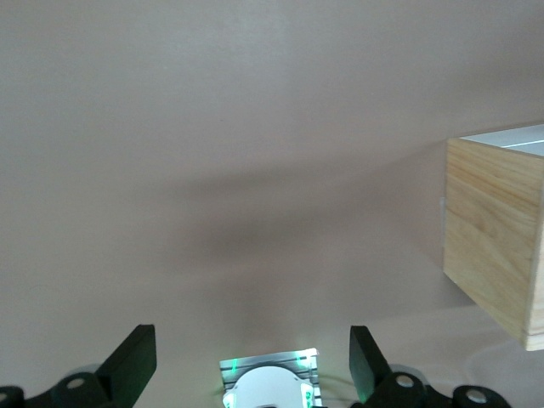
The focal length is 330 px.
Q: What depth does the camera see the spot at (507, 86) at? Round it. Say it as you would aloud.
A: fifty-two centimetres
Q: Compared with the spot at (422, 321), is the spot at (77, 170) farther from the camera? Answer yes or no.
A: no
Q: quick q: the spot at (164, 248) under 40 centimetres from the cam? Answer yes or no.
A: no
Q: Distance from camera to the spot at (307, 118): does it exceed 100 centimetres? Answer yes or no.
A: no
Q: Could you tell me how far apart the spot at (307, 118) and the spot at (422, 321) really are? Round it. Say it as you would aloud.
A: forty-seven centimetres
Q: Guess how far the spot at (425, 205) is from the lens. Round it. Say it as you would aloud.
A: fifty-eight centimetres
